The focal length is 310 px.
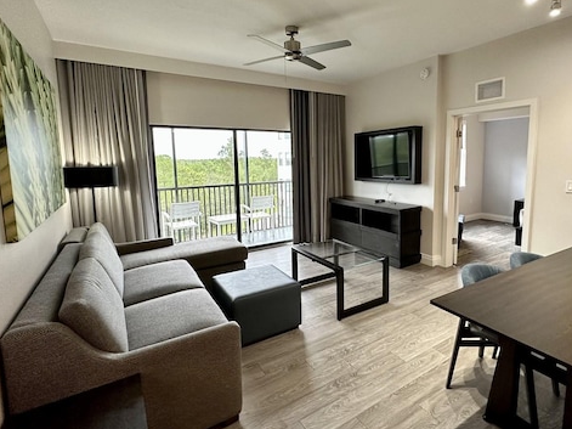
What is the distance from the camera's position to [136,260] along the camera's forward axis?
322 centimetres

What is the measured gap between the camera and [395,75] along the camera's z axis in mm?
4195

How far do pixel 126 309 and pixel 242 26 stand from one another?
2541 mm

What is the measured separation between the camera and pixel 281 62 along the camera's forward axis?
13.2 ft

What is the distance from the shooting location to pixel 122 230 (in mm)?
4161

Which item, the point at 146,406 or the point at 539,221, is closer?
the point at 146,406

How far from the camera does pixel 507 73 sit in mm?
2974

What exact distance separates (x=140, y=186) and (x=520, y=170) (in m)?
6.79

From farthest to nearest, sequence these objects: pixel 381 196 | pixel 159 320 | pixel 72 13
pixel 381 196
pixel 72 13
pixel 159 320

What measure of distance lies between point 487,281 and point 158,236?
3.93 m

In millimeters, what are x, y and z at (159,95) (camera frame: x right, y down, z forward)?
(-1612, -1574, 4238)

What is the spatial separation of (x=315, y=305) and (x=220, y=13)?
2802 mm

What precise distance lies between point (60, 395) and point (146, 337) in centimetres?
43

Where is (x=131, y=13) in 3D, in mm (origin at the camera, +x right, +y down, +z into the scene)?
(-1299, -1731, 2763)

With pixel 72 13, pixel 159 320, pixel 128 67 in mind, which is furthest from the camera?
pixel 128 67

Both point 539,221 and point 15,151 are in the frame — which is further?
point 539,221

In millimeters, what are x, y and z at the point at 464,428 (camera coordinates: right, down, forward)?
(980, 1155, 1683)

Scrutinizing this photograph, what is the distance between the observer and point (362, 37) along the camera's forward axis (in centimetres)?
309

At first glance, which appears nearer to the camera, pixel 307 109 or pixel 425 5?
pixel 425 5

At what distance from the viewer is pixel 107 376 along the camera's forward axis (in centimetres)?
152

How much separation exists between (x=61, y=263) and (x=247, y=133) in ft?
10.7

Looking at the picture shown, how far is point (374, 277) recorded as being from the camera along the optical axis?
12.2 ft

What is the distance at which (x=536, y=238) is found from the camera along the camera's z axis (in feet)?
9.80
